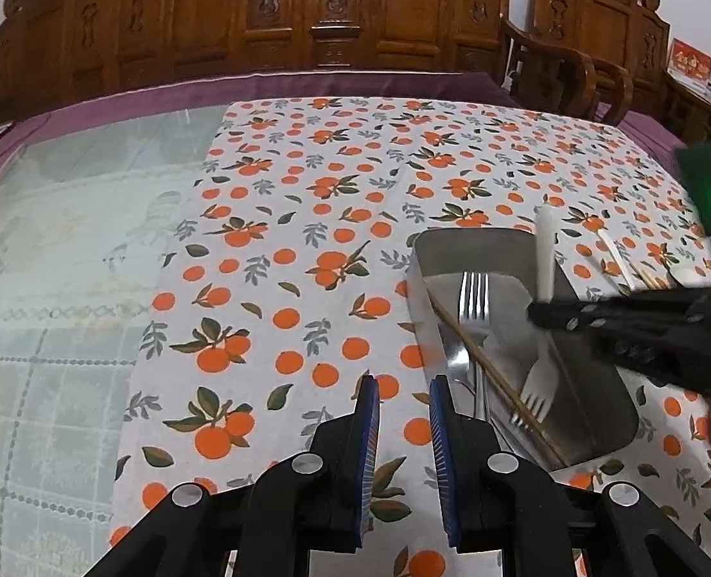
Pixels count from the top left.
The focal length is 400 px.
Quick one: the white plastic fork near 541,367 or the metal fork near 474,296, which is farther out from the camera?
the metal fork
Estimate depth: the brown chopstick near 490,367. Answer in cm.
28.4 cm
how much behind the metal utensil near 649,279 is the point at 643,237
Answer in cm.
6.4 cm
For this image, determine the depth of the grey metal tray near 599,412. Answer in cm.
24.0 cm
